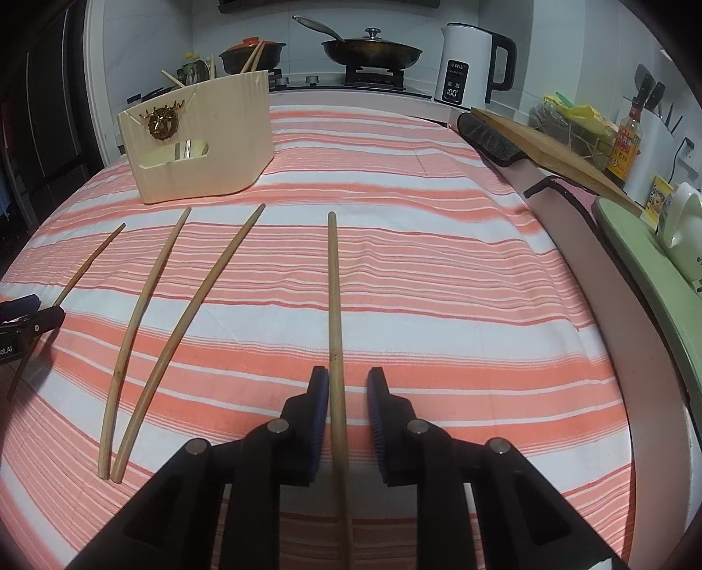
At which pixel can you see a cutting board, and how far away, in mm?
(549, 149), 216 mm

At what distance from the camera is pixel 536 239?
0.199m

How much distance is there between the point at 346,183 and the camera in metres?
0.250

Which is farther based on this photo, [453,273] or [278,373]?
[453,273]

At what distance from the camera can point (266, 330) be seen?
141 mm

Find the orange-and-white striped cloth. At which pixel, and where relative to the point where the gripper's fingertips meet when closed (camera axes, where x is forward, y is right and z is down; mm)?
(438,263), offset (48, 63, -64)

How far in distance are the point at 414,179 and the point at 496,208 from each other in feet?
0.301

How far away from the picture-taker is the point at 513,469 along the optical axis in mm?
53

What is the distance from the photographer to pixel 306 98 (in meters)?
0.492

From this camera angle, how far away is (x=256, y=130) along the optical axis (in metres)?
0.235

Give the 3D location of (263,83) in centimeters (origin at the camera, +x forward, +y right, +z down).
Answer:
(21.4, -9.2, -24.4)

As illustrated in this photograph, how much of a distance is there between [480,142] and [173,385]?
47.8cm

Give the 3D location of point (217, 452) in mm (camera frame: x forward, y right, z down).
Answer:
(68, -40, 46)

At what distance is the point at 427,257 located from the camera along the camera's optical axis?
0.596 ft

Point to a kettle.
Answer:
(468,65)

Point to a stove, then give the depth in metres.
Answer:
(374, 79), 0.620 metres

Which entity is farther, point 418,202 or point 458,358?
point 418,202

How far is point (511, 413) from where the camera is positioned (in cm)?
11.0

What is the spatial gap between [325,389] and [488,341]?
96 millimetres

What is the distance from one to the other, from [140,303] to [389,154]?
32.7 cm

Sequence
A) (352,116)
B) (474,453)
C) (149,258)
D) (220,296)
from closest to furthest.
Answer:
(474,453), (220,296), (149,258), (352,116)
